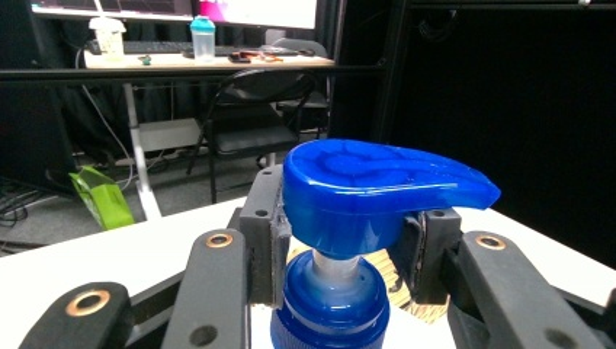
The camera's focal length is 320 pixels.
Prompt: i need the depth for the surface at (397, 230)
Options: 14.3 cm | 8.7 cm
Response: 8.7 cm

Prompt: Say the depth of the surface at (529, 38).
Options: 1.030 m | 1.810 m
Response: 1.030 m

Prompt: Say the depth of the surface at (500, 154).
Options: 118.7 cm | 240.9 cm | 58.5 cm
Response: 118.7 cm

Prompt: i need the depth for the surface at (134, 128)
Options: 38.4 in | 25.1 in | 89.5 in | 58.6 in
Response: 58.6 in

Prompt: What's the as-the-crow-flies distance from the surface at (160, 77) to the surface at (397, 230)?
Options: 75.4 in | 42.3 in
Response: 42.3 in

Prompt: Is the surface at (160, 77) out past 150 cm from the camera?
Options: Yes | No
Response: No

